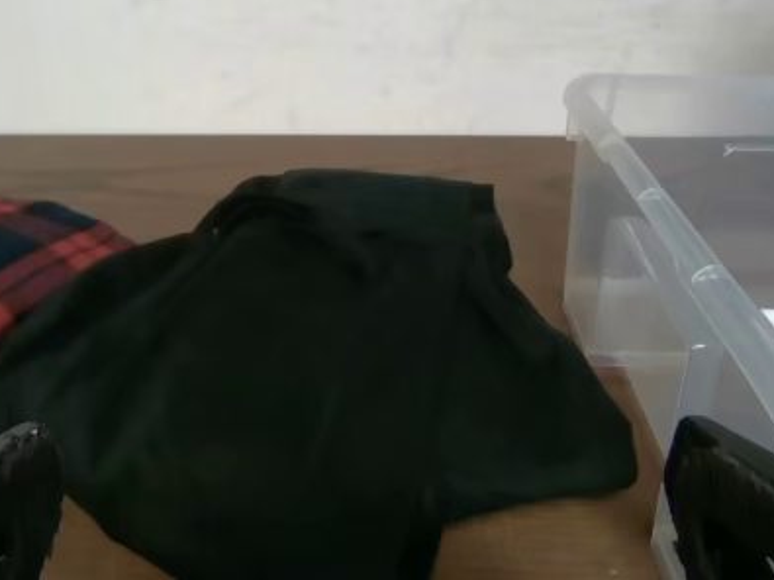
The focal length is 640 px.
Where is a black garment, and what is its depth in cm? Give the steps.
Location: (300, 381)
Edge pixels: (100, 522), (515, 289)
Span in the image = sqrt((515 - 100)^2 + (522 - 289)^2) = 476 px
Physical span ≈ 21.8 cm
Depth = focal length * physical span / span in the image = 640 * 21.8 / 476 = 29.3 cm
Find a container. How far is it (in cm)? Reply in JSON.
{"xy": [771, 273], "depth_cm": 39.4}
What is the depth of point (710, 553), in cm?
7.2
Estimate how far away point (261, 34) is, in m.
0.56
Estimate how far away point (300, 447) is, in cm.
24.8
